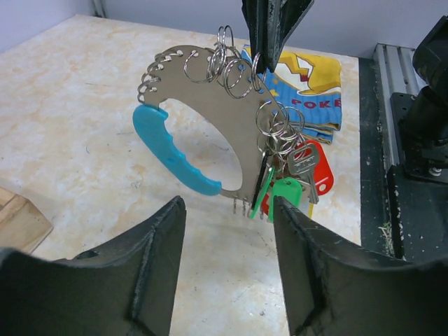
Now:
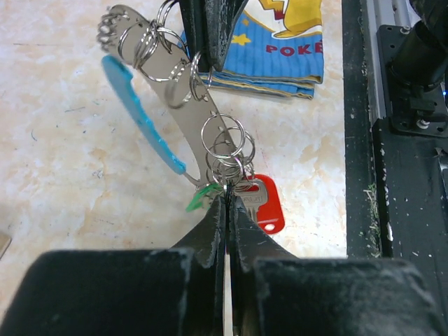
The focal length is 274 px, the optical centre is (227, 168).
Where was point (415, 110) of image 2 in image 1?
[426, 159]
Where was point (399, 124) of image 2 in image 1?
[412, 170]
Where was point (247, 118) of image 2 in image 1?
hidden
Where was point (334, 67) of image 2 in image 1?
[352, 121]
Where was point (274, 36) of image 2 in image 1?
[299, 93]
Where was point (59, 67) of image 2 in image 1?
[118, 102]
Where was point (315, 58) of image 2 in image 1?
[334, 110]
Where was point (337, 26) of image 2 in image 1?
[355, 91]
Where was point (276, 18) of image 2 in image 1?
[301, 80]
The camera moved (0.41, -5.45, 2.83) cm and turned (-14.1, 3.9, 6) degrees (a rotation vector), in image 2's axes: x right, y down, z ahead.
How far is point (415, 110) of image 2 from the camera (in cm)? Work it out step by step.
Match in image 1: (426, 159)
Lens distortion: small
With the camera's turn undone = (426, 159) rotated by (14.1, -3.9, -6) degrees = (402, 71)
Parallax in y = 71 - 110 = -39 px
Pixels from centre = 71 - 168 = -97 px
Depth = (focal length * move down - pixels from centre * move ahead) / parallax = (274 * (-5.45) - (-97) * 2.83) / (-39) = (-1493.3 - (-274.51)) / (-39) = -1218.79 / (-39) = 31.3 cm
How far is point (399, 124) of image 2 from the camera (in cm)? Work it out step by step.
Match in image 1: (412, 170)
Lens distortion: small
With the camera's turn undone = (412, 170) rotated by (14.1, -3.9, -6) degrees = (388, 84)
Parallax in y = 84 - 124 = -40 px
Pixels from centre = 84 - 168 = -84 px
Depth = (focal length * move down - pixels from centre * move ahead) / parallax = (274 * (-5.45) - (-84) * 2.83) / (-40) = (-1493.3 - (-237.72)) / (-40) = -1255.58 / (-40) = 31.4 cm
